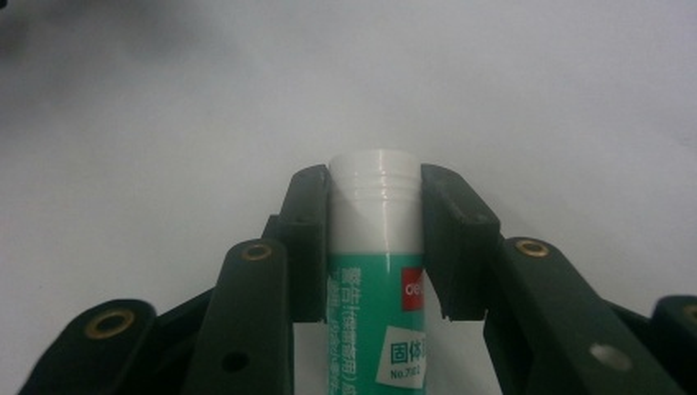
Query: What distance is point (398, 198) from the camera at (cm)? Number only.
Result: 9.4
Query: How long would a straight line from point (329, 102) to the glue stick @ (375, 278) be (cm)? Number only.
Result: 8.4
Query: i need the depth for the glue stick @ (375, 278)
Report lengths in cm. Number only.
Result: 8.8
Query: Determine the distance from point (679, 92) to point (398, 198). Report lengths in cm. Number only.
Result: 13.1
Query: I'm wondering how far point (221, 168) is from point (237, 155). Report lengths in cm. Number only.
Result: 0.8
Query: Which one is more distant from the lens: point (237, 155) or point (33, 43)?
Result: point (33, 43)
